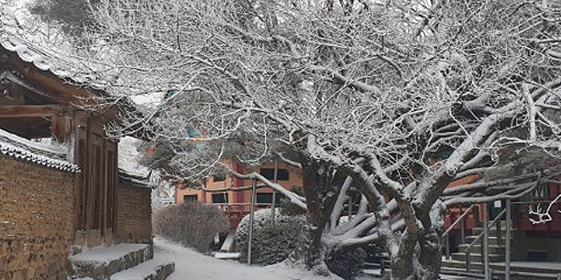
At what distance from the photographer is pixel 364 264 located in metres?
21.3

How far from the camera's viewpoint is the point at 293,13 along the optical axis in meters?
12.7

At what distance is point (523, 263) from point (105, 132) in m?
11.7

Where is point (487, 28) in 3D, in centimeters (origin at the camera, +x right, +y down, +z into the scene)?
(313, -171, 1236)

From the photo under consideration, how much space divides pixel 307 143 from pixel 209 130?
6.23 feet

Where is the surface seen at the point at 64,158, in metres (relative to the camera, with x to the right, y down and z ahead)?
(-3.36, 0.30, 11.98)

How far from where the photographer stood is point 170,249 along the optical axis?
22.1 meters

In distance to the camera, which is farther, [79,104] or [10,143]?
[79,104]

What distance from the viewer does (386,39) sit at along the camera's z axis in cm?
1198

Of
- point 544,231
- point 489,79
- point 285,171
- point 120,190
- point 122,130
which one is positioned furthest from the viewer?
point 285,171

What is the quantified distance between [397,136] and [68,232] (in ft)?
17.1

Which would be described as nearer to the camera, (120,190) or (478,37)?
(478,37)

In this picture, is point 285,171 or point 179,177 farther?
point 285,171

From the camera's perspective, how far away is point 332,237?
692 inches

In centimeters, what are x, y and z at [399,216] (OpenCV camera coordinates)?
(268, 172, 1855)

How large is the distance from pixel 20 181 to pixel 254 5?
5980mm

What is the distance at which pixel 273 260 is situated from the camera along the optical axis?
66.8 feet

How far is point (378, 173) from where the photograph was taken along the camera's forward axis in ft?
41.2

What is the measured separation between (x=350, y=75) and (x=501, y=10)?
2447 millimetres

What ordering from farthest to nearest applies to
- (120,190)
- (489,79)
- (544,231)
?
(544,231) > (120,190) > (489,79)

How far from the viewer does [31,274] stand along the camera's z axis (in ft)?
32.8

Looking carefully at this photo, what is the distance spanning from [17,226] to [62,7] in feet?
36.4

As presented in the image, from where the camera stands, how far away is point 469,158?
1451 centimetres
